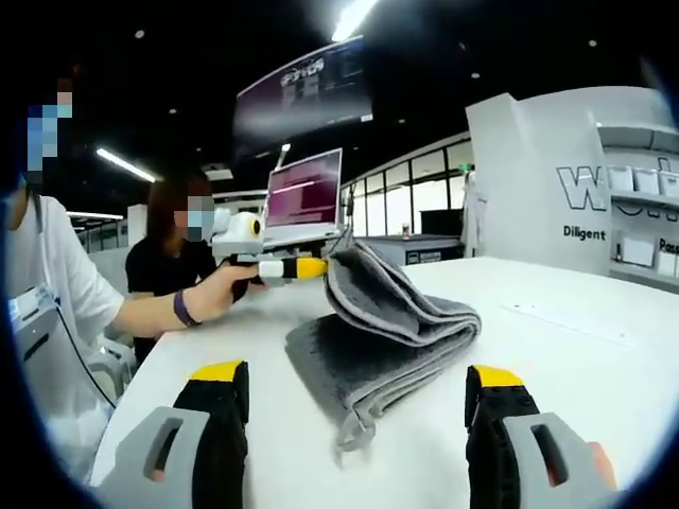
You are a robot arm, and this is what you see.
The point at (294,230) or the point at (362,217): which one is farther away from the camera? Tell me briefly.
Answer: Probably the point at (362,217).
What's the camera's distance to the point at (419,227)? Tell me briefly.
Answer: Close to 4.55 m.
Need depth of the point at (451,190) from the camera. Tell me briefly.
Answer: Somewhere near 3.68 m.
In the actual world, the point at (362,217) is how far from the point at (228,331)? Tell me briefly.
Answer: Best guess: 6.14 m.
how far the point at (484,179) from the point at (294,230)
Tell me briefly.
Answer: That's roughly 2.62 m.
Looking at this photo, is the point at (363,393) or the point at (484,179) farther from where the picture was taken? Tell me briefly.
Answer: The more distant is the point at (484,179).
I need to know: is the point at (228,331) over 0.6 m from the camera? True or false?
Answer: false
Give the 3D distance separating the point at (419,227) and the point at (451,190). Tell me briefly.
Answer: Approximately 1.12 m.
